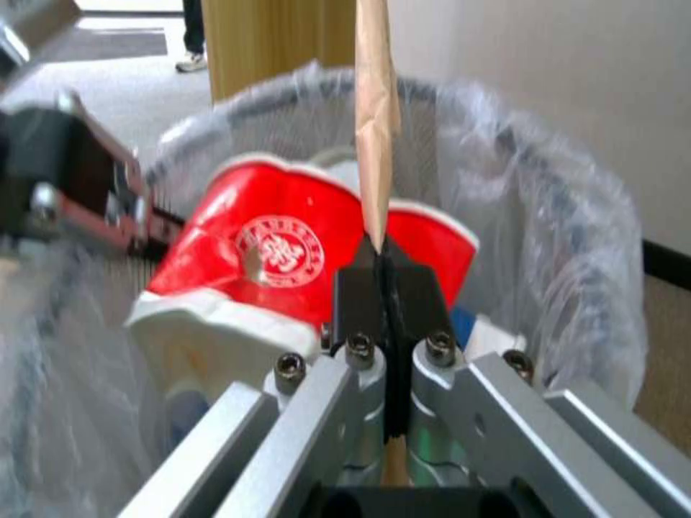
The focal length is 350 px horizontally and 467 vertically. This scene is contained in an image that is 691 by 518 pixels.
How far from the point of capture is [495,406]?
0.072 meters

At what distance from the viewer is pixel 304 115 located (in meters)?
0.249

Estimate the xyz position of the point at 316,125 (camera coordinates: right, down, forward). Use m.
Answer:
(-0.022, -0.072, 0.252)

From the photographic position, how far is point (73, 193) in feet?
0.506

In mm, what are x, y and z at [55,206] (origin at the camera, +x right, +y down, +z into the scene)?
(-123, -17, 146)

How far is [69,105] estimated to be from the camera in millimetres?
152

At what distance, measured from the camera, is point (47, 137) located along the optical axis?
14.7cm

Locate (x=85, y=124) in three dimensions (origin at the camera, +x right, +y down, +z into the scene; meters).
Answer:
(-0.117, -0.045, 0.156)

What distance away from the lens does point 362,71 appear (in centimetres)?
14.3

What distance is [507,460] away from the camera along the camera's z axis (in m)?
0.070

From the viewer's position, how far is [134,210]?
18.6 centimetres

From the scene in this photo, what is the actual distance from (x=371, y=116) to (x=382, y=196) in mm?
25

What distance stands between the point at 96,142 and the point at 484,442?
18.5cm

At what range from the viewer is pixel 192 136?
0.742 feet

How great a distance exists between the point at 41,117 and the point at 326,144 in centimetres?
16.0
